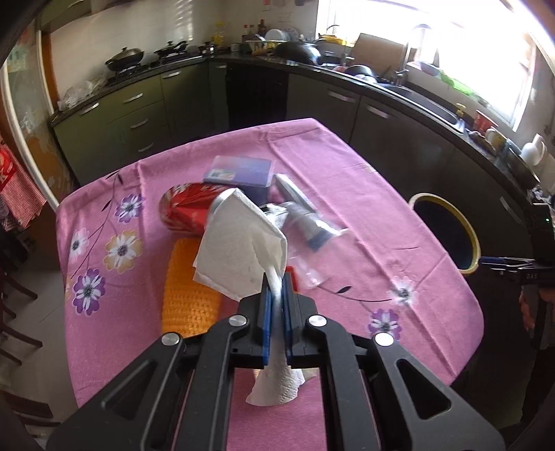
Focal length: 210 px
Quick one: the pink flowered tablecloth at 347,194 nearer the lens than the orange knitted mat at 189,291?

no

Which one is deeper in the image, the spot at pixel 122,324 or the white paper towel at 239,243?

the spot at pixel 122,324

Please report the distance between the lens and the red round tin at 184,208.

0.208 metres

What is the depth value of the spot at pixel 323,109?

0.845 metres

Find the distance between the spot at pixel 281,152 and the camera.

0.410 metres

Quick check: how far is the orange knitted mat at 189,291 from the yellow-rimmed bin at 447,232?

0.610 metres

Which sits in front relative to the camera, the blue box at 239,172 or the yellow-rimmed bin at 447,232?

the blue box

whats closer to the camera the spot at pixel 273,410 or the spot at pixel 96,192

the spot at pixel 273,410

